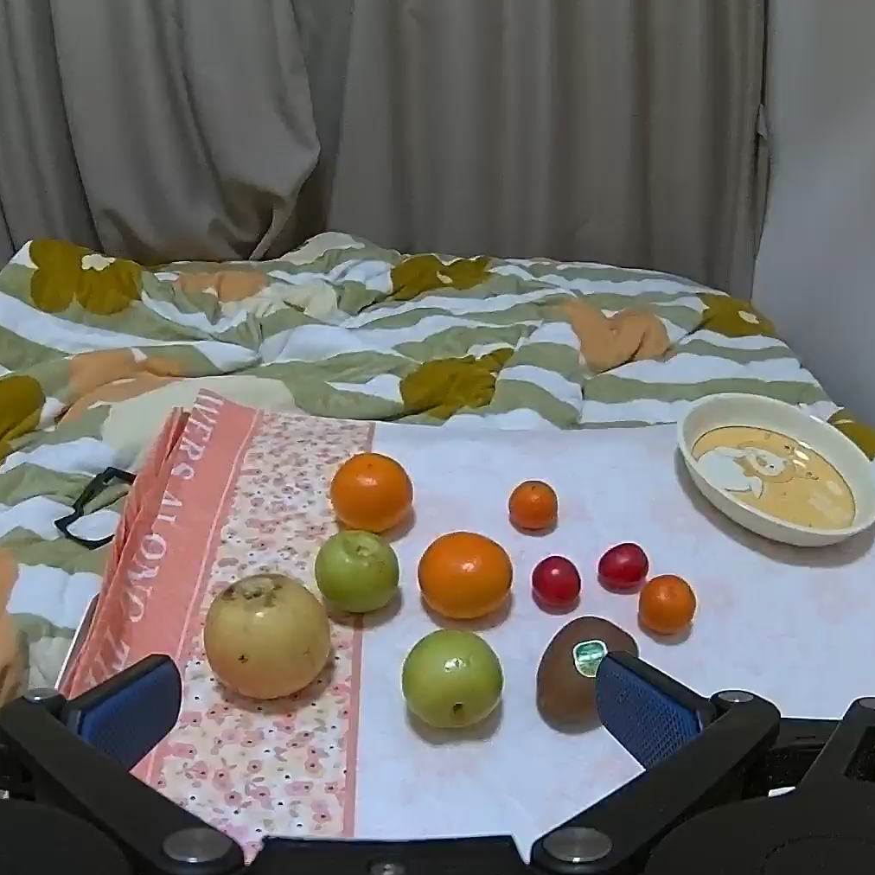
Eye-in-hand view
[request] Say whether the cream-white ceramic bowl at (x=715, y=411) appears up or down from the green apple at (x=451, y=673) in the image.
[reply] Up.
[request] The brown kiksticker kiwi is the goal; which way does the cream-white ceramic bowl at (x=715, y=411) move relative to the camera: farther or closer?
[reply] Closer.
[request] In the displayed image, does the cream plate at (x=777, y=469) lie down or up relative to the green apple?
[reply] Up.
